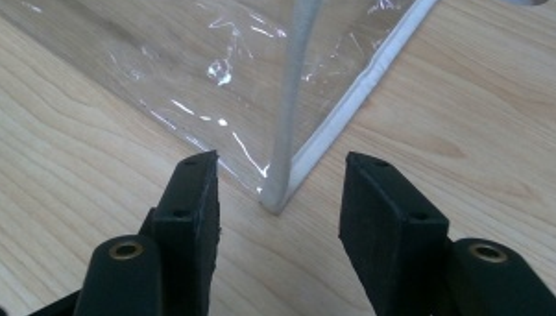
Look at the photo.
Comparing the point at (281, 313) and the point at (322, 156), the smaller distance from the camera belongs to the point at (281, 313).
Measured from the camera, the point at (187, 41) sits behind the point at (394, 305) by 6 inches.
Seen from the camera, of the point at (30, 2) and the point at (316, 132) the further one is the point at (30, 2).
The vector from the point at (187, 41) to the point at (30, 2) has a length of 4 inches.
The point at (490, 76) sits 9 inches from the camera.
